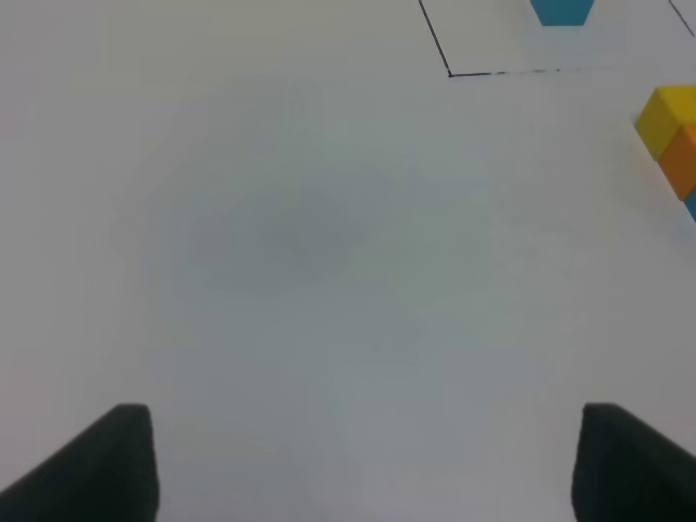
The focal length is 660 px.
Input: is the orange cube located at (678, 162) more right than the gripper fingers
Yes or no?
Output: yes
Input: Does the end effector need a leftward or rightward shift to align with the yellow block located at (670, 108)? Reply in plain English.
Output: Relative to the gripper, the yellow block located at (670, 108) is on the right.
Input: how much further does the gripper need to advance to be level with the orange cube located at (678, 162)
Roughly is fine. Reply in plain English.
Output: Depth-wise, along the approach, the orange cube located at (678, 162) lies in front of the fingers by 14 inches.
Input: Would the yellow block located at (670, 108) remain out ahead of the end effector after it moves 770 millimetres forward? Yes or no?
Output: no
